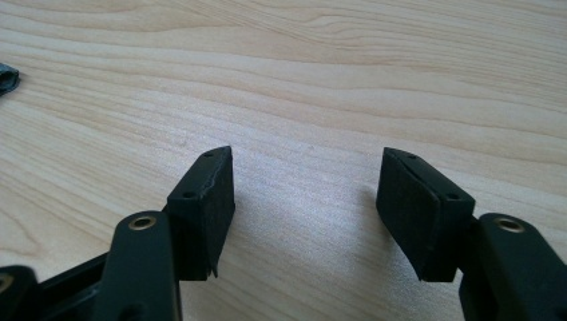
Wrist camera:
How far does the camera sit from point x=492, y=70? 0.142 meters
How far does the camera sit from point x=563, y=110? 0.130 meters
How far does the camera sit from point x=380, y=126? 0.125 meters
